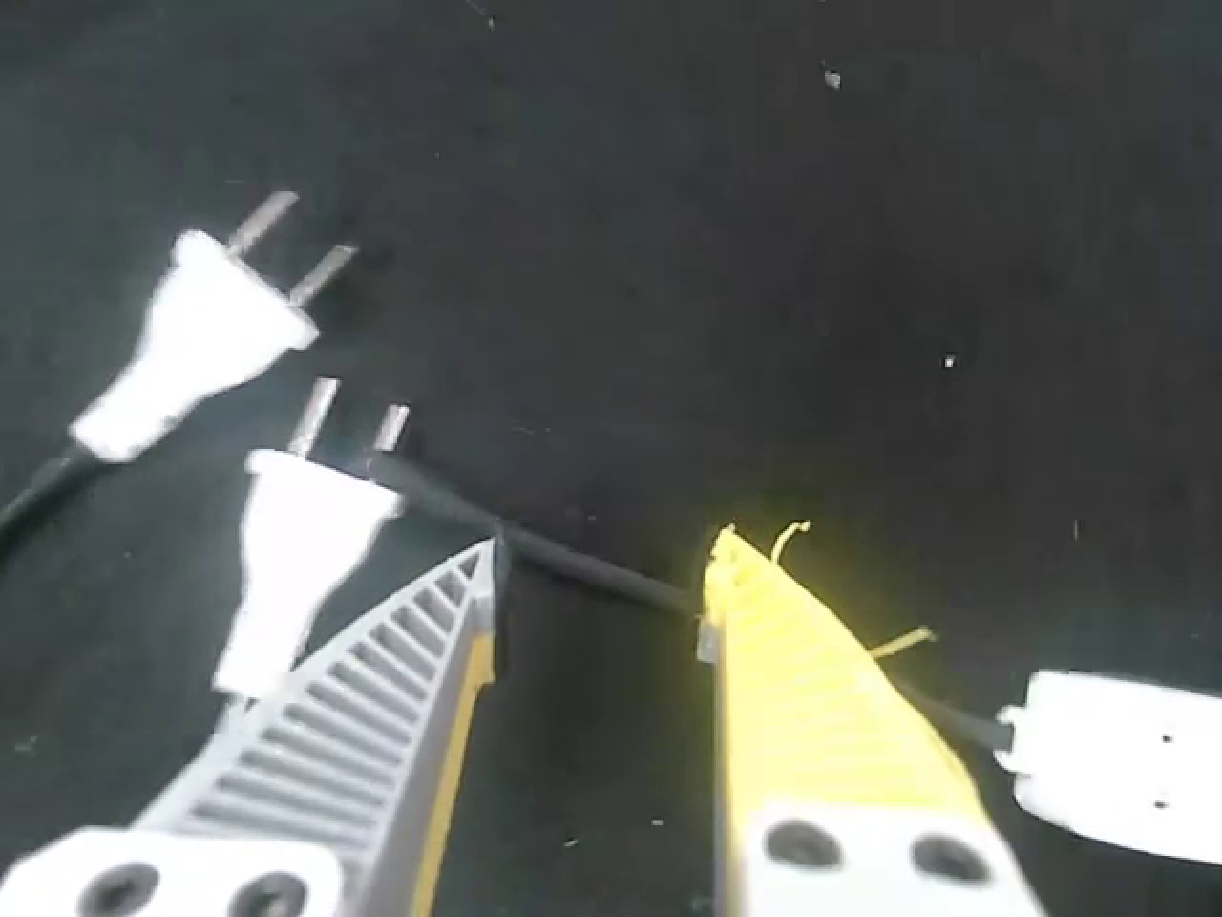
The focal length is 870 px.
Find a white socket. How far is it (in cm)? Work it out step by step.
Pixel: (1117, 755)
Edge pixels: (1097, 840), (1127, 678)
Span in the image = √((1127 - 1097)² + (840 - 678)²) = 165 px
Actual span ≈ 3.0 cm
Distance from the camera = focal length × actual span / span in the image = 870 × 3.0 / 165 = 15.8 cm
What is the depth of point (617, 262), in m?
0.18
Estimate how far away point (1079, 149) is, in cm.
20.3
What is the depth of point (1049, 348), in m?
0.19
